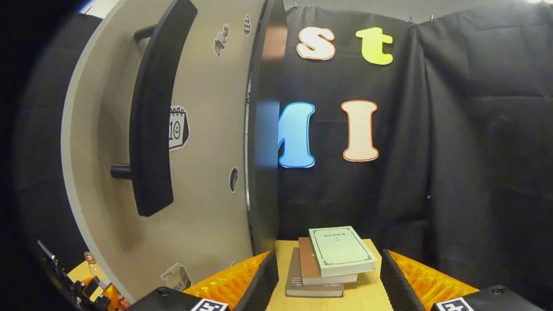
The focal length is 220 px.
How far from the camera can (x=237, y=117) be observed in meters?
0.325

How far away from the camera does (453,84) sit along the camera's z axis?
0.569 m

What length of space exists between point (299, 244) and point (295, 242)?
9.3 centimetres

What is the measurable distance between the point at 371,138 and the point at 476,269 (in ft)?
2.426

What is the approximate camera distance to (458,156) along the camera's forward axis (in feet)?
1.787

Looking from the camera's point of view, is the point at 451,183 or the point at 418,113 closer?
the point at 451,183

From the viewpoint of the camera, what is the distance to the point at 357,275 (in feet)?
1.671

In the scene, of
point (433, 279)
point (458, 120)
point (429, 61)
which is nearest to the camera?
point (433, 279)

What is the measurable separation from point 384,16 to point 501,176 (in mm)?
1073

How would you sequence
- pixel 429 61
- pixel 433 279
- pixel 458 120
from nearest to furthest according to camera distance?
pixel 433 279 < pixel 458 120 < pixel 429 61

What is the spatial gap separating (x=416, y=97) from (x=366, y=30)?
18.67 inches

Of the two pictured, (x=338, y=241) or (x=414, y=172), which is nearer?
(x=338, y=241)

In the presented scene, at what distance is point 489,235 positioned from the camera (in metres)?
0.365

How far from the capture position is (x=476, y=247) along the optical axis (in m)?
0.400

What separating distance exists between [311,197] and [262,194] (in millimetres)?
426

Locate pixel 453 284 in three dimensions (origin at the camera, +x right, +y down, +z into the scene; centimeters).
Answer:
(8.5, 7.6, 5.8)

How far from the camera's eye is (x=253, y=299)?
0.082m

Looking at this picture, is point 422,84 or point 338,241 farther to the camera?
point 422,84

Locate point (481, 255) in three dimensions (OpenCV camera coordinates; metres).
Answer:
(0.654, 0.384, 0.367)

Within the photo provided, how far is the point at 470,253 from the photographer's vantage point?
413mm

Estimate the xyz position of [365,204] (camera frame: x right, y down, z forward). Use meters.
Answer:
(0.373, 0.238, 0.819)

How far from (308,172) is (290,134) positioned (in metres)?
0.185

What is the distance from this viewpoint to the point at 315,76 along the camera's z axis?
2.726 feet
